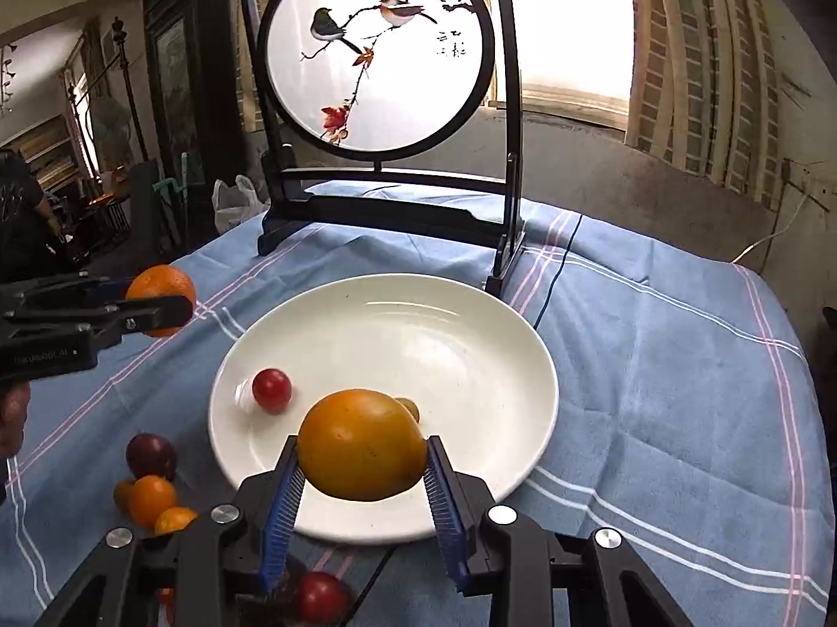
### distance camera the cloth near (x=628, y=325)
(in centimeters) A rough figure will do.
30 cm

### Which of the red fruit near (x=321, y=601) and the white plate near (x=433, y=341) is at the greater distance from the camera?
The white plate

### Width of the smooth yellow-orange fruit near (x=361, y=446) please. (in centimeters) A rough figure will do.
4 cm

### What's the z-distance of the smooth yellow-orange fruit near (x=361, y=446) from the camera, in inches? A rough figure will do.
4 in

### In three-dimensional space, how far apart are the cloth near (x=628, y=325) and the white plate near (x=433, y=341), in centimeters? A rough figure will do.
21 cm

